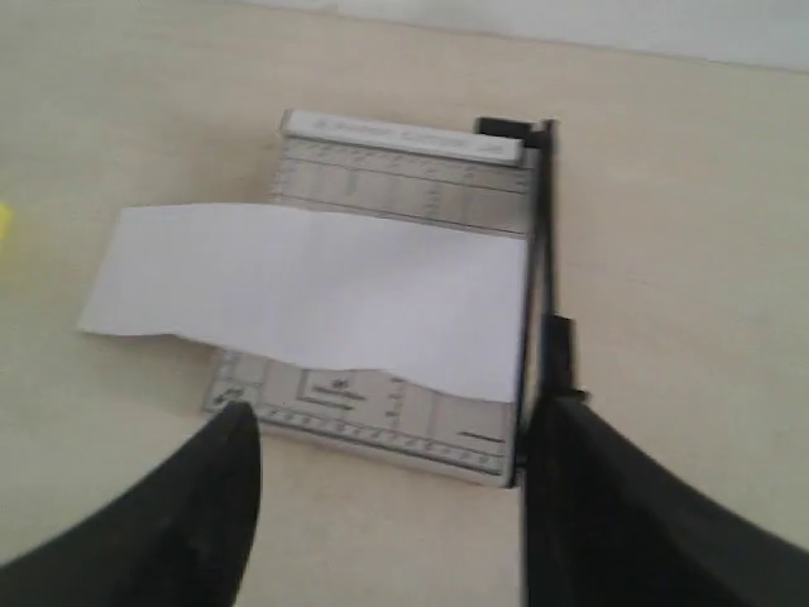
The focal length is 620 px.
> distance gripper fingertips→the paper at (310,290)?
28 cm in a straight line.
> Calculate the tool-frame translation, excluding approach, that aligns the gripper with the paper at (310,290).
Shift 5 cm to the left and 7 cm down.
